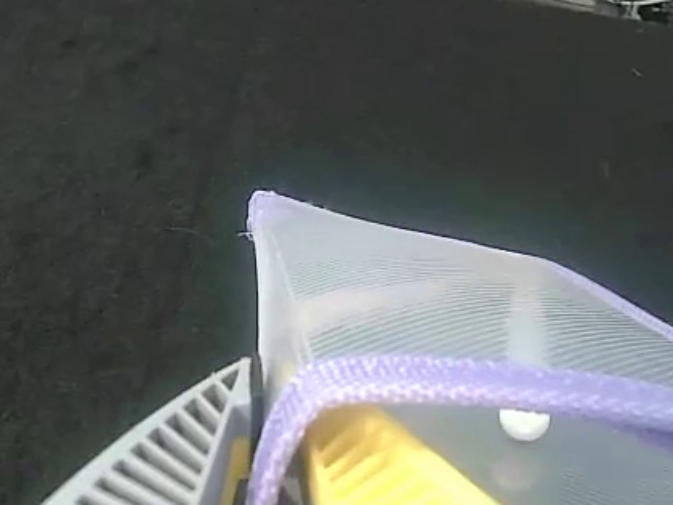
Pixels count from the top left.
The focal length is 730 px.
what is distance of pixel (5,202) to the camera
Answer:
Around 0.29 m.
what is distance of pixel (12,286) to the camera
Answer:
Around 0.28 m.
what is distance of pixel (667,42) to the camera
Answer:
Around 0.38 m.
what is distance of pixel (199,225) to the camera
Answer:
Around 0.30 m.
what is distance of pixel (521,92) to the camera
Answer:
Around 0.35 m.
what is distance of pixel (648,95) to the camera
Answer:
Around 0.36 m.
